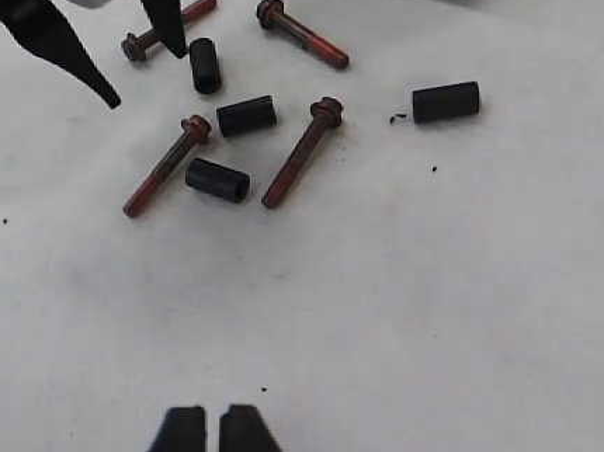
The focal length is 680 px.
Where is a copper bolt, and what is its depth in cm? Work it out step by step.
Position in the image: (195, 128)
Edges: (123, 210), (205, 119)
Size in the image = √((205 − 123)² + (210 − 119)²) = 122 px
Physical size ≈ 7.4 cm
Depth = focal length × physical size ÷ size in the image = 680 × 7.4 ÷ 122 = 41.2 cm
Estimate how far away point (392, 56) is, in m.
0.421
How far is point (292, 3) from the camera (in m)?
0.465
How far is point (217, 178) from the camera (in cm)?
38.7
